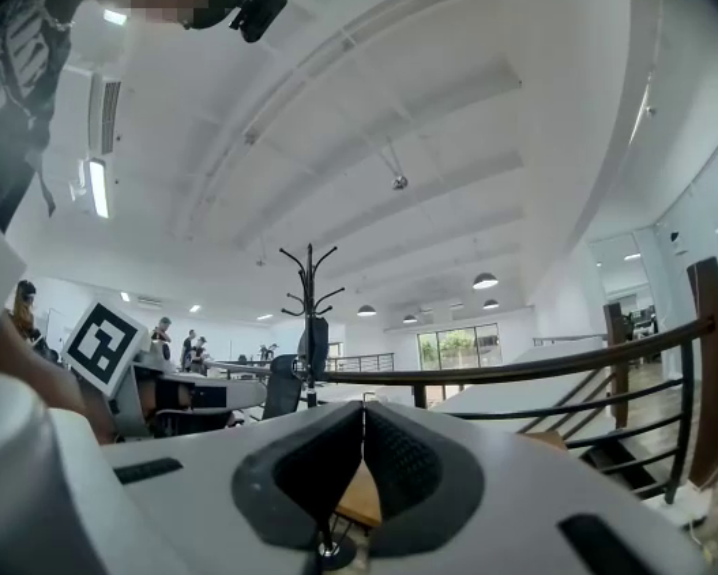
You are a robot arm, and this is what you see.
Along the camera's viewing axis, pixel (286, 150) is 2.44 metres out.
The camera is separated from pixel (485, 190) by 3.11 metres.
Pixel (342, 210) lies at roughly 3.81 metres from the camera.
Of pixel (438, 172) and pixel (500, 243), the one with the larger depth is pixel (500, 243).
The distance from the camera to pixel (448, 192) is 3.28 metres.
